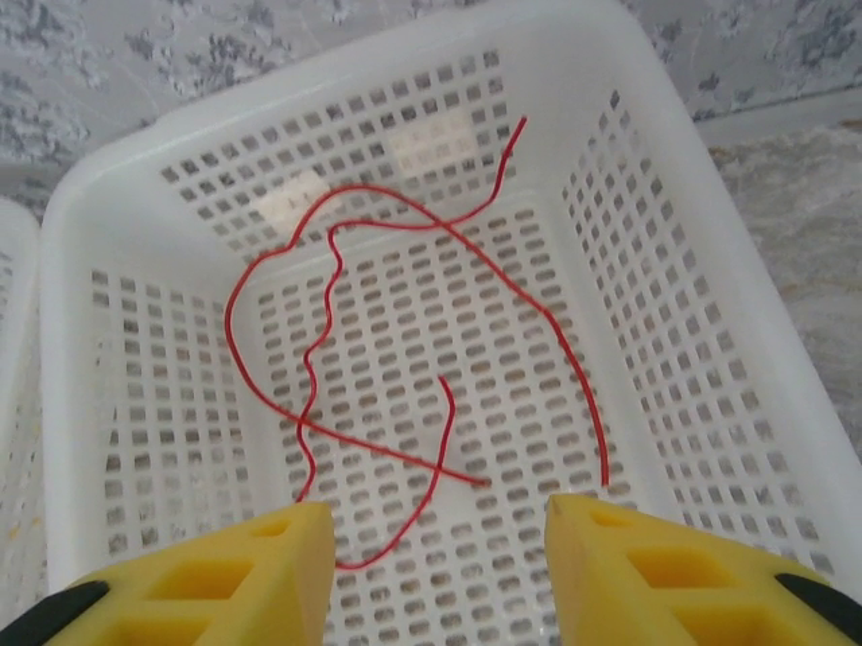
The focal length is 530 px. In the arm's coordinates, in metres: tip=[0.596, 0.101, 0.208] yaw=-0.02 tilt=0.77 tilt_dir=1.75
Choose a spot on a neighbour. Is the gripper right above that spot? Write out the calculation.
Neighbour: pixel (16, 350)
Where the gripper would land: (505, 503)
Error right in the image ~ -0.189 m
Error up in the image ~ 0.063 m
Image right, in the arm's axes = (cos(yaw), sin(yaw)) = (cos(-0.02), sin(-0.02)) = (1.000, -0.020)
Image up, in the arm's axes = (-sin(yaw), cos(yaw)) = (0.020, 1.000)
Move = error right * image right + error up * image up = -0.189 * (1.000, -0.020) + 0.063 * (0.020, 1.000) = (-0.188, 0.067) m
New position = tip + move = (0.596, 0.101) + (-0.188, 0.067) = (0.408, 0.168) m
Distance to move = sqrt((-0.188)**2 + 0.067**2) = 0.200 m
Lined up (within 0.02 m)? 0.200 >= 0.02, so no
